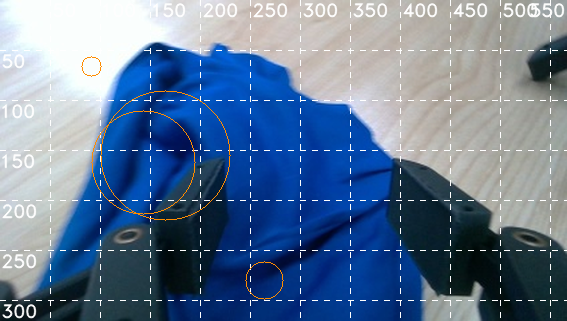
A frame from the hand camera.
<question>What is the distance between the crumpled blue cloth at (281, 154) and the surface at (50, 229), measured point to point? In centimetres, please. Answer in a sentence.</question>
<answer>As the crow flies, the crumpled blue cloth at (281, 154) to the surface at (50, 229) is 12.7 cm.</answer>
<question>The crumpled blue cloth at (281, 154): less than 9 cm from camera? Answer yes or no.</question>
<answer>No.</answer>
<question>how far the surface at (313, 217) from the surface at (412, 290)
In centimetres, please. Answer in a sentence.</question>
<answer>Measured in 3D, the distance from the surface at (313, 217) to the surface at (412, 290) is 4.9 cm.</answer>
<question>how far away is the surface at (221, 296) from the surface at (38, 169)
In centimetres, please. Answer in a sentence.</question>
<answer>The distance of the surface at (38, 169) from the surface at (221, 296) is about 14.1 cm.</answer>
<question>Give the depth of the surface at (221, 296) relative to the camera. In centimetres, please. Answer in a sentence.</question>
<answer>The camera sees the surface at (221, 296) at a depth of 11.1 cm.</answer>
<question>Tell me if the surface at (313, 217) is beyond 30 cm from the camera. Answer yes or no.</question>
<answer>No.</answer>
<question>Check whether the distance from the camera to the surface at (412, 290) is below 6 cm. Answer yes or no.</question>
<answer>No.</answer>
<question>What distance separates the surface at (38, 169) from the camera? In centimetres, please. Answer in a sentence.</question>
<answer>The surface at (38, 169) has a depth from the camera of 16.8 cm.</answer>
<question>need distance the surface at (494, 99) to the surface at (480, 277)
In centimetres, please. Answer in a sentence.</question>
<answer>Measured point to point, the surface at (494, 99) and the surface at (480, 277) are 16.6 cm apart.</answer>
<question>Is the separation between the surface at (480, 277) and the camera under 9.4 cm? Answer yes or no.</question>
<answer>Yes.</answer>
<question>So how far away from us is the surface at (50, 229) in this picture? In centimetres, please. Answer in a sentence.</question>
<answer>The camera sees the surface at (50, 229) at a depth of 15.0 cm.</answer>
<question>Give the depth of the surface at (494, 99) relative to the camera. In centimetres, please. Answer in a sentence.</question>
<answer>The depth of the surface at (494, 99) is 18.7 cm.</answer>
